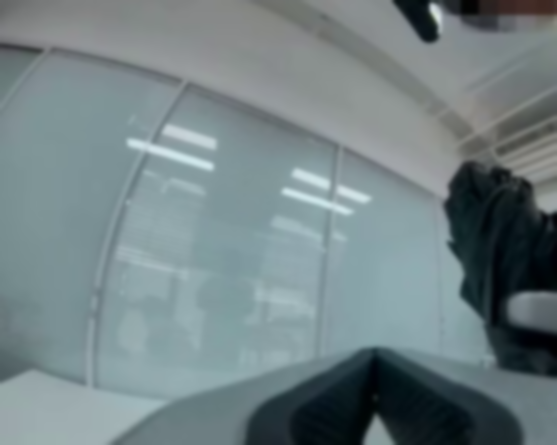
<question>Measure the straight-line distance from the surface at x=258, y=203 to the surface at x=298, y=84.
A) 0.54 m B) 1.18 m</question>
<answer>B)</answer>
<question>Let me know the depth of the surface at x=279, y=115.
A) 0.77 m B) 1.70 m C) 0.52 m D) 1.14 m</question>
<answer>B)</answer>
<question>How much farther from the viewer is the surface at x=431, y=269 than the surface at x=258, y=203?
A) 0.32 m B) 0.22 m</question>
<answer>A)</answer>
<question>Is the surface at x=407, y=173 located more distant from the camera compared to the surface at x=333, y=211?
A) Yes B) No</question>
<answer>A)</answer>
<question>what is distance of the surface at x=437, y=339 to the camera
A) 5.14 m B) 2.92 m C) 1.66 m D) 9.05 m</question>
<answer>C)</answer>
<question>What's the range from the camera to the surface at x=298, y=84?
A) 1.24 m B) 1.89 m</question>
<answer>B)</answer>
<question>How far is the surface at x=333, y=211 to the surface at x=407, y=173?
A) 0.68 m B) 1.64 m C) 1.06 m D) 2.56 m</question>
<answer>C)</answer>
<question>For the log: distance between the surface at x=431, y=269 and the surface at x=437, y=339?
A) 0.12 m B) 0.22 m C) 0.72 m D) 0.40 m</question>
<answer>C)</answer>
